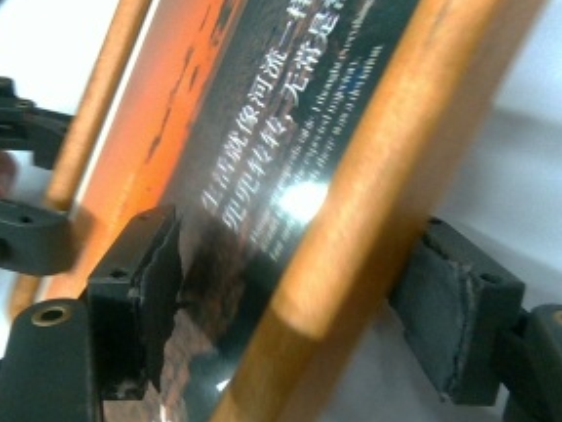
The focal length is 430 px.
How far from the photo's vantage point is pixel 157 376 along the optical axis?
3.02 inches

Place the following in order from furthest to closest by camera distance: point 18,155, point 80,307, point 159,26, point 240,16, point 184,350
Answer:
point 18,155 > point 159,26 > point 240,16 > point 184,350 > point 80,307

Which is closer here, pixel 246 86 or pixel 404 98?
pixel 404 98

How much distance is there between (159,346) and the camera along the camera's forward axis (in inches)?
3.04

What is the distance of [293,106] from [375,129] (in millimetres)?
33

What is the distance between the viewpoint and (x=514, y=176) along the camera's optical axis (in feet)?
0.378

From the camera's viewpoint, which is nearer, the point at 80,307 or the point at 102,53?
the point at 80,307

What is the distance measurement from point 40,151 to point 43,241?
67mm

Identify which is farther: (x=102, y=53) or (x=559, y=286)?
(x=102, y=53)

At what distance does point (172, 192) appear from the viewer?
11.7cm

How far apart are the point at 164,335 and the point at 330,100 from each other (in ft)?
0.195

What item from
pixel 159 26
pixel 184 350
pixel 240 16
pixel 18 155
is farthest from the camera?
pixel 18 155

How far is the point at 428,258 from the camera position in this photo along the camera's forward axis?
7.9 centimetres

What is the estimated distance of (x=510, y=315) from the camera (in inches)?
2.72

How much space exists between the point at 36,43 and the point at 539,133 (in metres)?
0.331

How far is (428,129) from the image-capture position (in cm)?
6.7

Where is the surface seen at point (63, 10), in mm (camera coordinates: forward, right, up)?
(302, -162, 149)

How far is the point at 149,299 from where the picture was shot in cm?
7.1

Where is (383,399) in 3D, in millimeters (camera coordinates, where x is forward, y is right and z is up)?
(106, 25, -46)

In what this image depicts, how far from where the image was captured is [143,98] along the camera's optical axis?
132mm

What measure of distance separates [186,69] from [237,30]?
19 mm

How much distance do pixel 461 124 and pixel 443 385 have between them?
0.044 metres

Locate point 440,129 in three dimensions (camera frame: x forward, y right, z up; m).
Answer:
(0.068, 0.024, 0.012)
